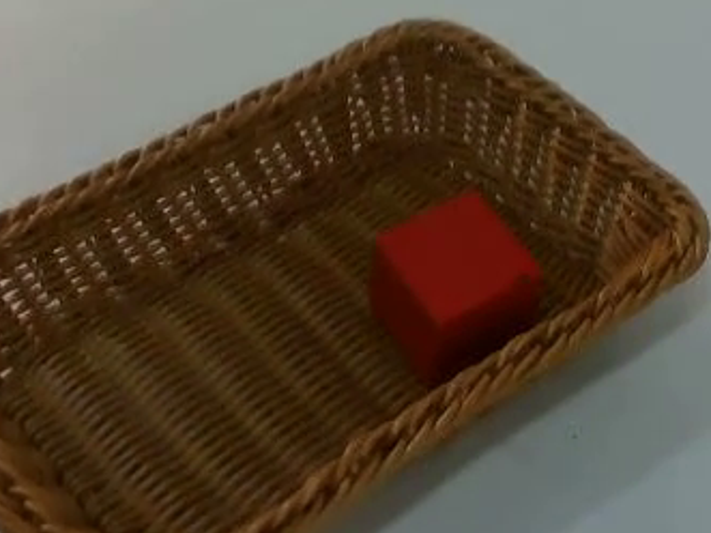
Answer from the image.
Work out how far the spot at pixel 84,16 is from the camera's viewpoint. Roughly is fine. 29 inches
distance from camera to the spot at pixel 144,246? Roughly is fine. 22 inches
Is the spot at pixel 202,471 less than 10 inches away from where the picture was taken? no
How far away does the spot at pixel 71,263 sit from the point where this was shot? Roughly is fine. 22 inches
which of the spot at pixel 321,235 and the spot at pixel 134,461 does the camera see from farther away the spot at pixel 321,235
